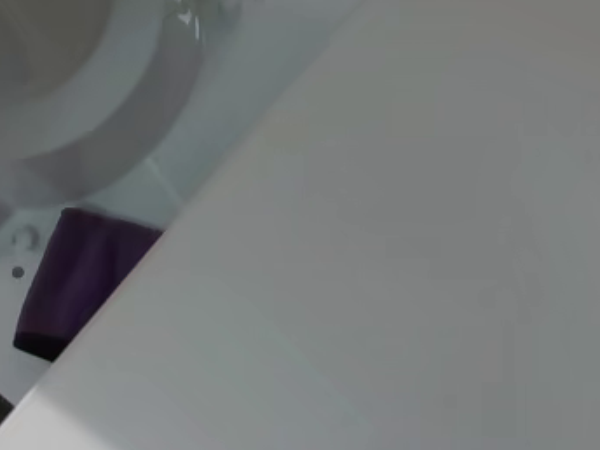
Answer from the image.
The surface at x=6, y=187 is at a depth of 70.3 centimetres.
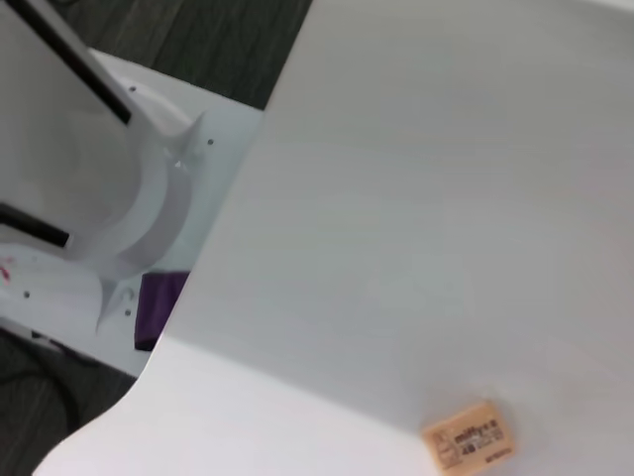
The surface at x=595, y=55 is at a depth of 28.5 centimetres.
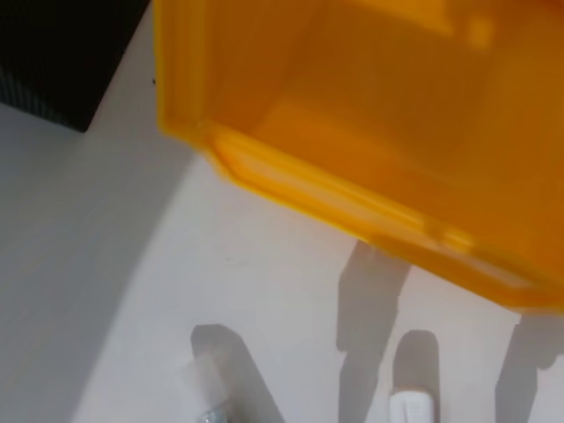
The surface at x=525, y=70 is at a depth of 22.6 centimetres.
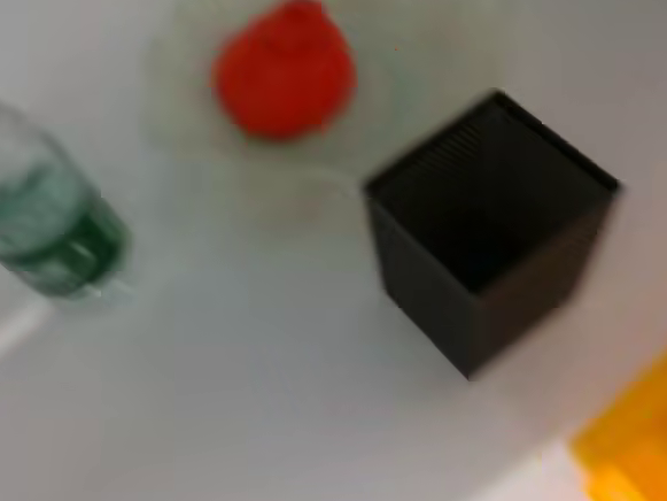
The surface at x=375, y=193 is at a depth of 29.1 centimetres.
